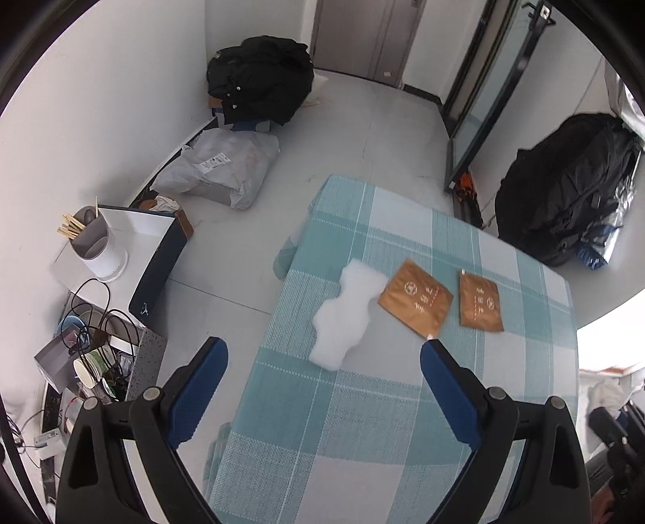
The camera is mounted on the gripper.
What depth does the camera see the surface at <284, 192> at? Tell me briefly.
The surface at <284, 192> appears at a camera distance of 83.1 centimetres.
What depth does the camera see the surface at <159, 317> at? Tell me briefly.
The surface at <159, 317> appears at a camera distance of 56.7 centimetres.
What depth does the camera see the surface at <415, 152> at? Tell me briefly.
The surface at <415, 152> appears at a camera distance of 111.6 centimetres.
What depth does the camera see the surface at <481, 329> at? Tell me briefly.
The surface at <481, 329> appears at a camera distance of 21.2 centimetres.
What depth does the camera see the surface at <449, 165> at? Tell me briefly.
The surface at <449, 165> appears at a camera distance of 102.1 centimetres.
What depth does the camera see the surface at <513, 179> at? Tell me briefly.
The surface at <513, 179> appears at a camera distance of 48.0 centimetres.
